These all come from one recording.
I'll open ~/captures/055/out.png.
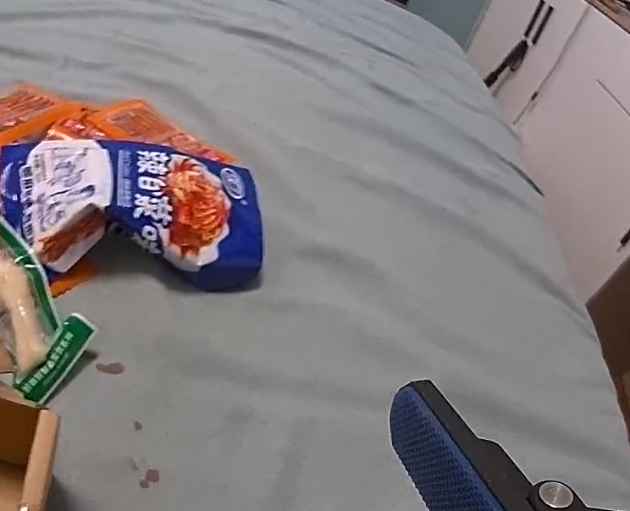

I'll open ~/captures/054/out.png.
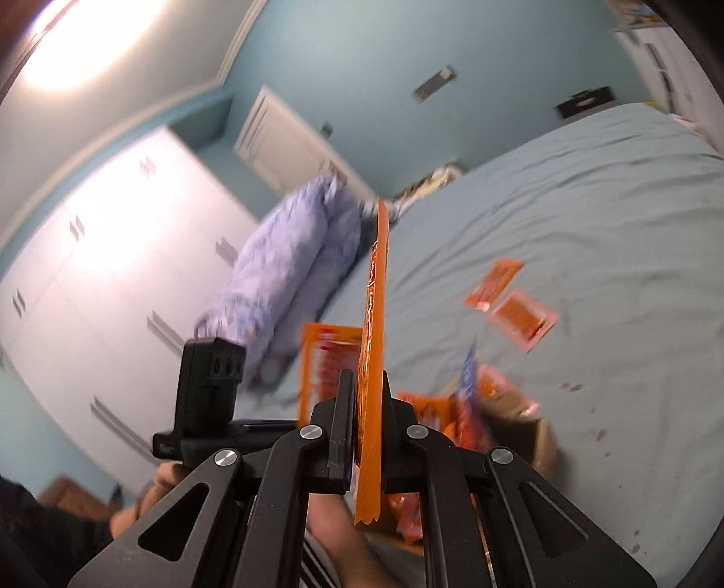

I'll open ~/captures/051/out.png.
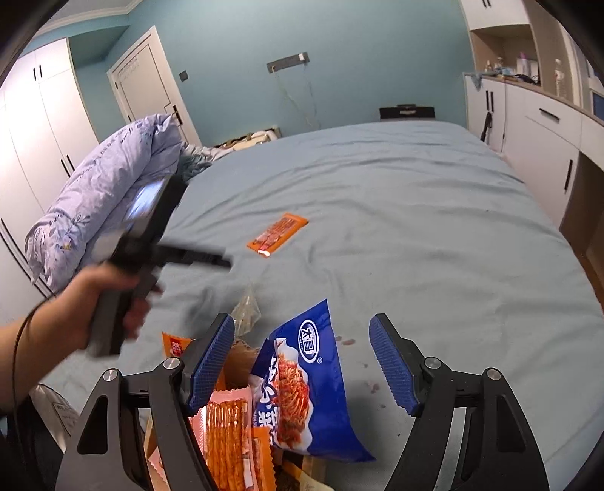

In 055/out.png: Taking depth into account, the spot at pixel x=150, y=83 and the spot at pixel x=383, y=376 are 27.6 centimeters apart.
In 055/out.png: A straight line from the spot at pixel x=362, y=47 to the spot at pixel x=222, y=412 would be 55.2 centimeters long.
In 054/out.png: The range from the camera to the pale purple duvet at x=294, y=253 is 95.4 centimeters.
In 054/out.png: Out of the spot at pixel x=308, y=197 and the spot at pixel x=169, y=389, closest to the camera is the spot at pixel x=308, y=197.
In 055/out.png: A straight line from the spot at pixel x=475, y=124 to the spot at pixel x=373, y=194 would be 27.7 centimeters long.
